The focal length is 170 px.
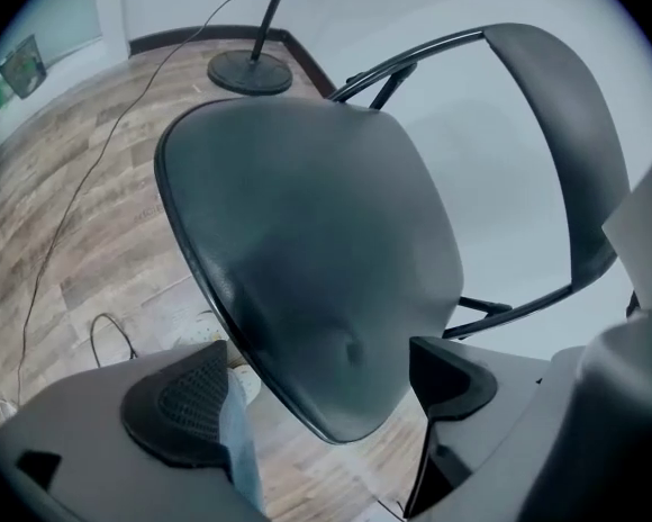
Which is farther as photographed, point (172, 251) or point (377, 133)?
point (172, 251)

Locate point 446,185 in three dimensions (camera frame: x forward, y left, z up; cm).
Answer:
(41.4, -35.2, 22.0)

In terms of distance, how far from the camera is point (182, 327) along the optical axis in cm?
36.5

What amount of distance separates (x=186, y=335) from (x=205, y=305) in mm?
100

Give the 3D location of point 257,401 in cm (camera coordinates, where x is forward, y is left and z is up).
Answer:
(42.7, 21.2, -44.5)

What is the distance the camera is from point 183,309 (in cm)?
37.7

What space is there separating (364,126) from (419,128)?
0.385 m

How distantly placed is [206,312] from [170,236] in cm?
24.3

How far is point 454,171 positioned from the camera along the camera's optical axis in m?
0.386

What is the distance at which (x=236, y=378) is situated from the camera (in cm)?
36.6

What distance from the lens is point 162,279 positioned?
0.355 m

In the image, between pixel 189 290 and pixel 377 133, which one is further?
pixel 189 290

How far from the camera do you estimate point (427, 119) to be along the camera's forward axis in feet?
1.193

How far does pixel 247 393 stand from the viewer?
0.375 m

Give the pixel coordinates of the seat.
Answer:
[305, 242]

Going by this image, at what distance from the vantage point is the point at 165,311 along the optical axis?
1.136 ft
